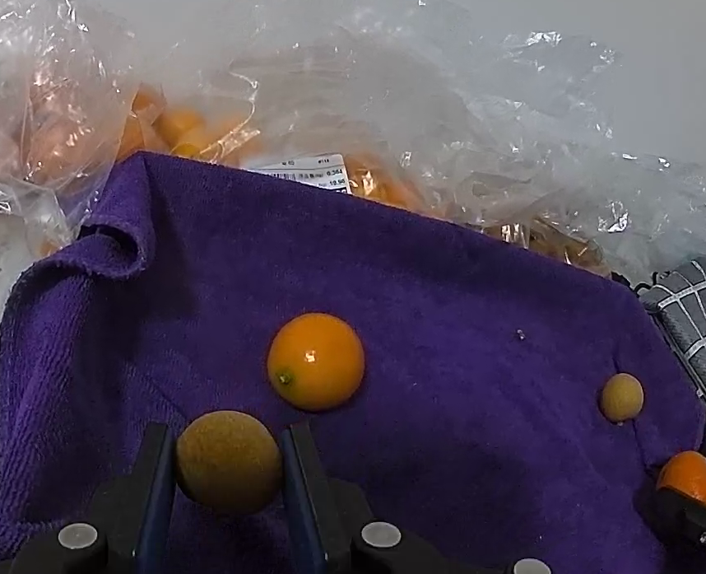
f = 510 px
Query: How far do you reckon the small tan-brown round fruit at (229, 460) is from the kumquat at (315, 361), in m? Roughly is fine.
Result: 0.06 meters.
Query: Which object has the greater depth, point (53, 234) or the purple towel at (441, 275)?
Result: The purple towel at (441, 275).
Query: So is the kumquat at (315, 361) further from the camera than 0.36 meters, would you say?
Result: Nope.
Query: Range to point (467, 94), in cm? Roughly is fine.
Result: 31 centimeters.
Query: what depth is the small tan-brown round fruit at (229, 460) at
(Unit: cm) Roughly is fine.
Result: 10 centimeters.
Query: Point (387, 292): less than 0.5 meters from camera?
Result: Yep.
